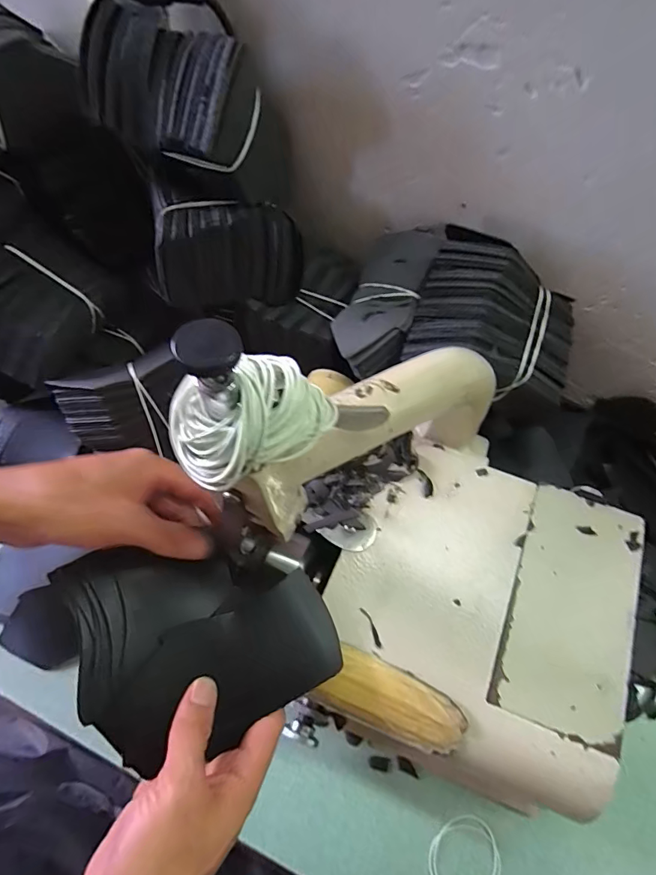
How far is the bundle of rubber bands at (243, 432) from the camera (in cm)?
19.2
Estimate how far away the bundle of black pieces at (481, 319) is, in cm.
37.9
